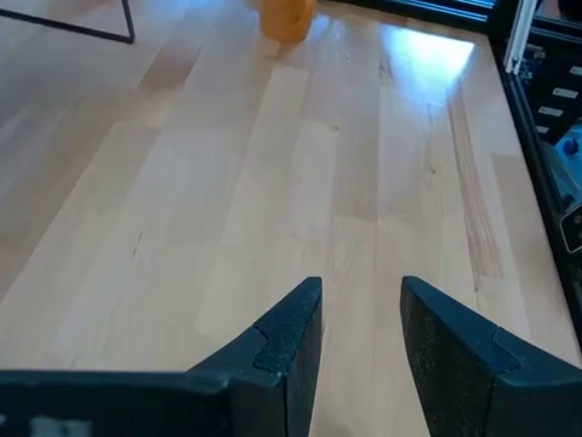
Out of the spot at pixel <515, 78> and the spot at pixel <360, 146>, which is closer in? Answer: spot at pixel <360, 146>
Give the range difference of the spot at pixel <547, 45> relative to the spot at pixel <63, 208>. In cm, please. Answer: 29.3
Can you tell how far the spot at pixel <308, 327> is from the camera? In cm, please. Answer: 7.6
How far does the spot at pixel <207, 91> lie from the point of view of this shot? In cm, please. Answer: 47.6
